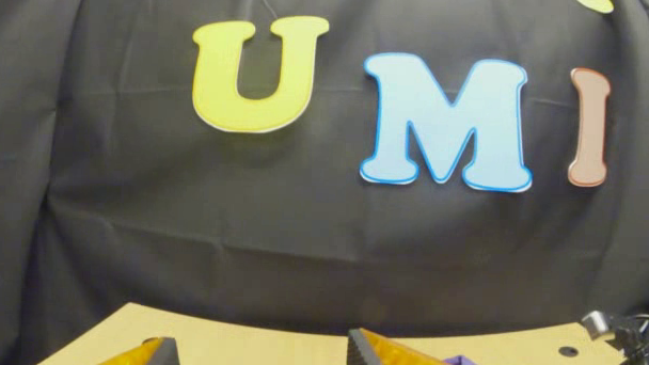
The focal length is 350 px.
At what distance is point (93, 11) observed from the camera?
0.95 m

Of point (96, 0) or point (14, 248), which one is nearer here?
point (14, 248)

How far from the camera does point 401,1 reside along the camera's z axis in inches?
30.95

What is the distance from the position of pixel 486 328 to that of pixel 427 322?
16.7 centimetres

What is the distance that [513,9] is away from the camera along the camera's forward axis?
73.9cm

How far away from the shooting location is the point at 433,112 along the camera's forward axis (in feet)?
2.36

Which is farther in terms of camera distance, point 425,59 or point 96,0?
point 96,0

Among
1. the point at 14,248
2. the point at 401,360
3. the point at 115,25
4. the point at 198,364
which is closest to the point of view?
the point at 401,360

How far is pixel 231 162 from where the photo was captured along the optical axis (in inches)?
31.49

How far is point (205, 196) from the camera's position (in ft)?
2.62

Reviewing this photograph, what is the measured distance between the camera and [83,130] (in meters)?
0.89

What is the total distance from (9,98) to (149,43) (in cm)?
53.4

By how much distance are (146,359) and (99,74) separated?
3.767 feet

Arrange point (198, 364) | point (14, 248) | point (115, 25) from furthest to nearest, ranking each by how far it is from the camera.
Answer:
1. point (115, 25)
2. point (14, 248)
3. point (198, 364)

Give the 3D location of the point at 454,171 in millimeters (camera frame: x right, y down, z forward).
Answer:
(288, -28, 716)

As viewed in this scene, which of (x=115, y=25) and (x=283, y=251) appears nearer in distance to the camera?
(x=283, y=251)

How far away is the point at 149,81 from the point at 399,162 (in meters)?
0.75

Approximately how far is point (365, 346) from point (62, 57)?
140.7 cm

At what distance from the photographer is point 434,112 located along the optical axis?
28.31 inches

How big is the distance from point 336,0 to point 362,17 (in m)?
0.11

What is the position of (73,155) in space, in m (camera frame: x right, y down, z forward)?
(-0.801, -0.104, 0.880)

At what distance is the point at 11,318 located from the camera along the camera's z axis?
0.66 metres

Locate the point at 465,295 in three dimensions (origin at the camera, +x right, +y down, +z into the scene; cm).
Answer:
(34.1, 29.1, 71.4)
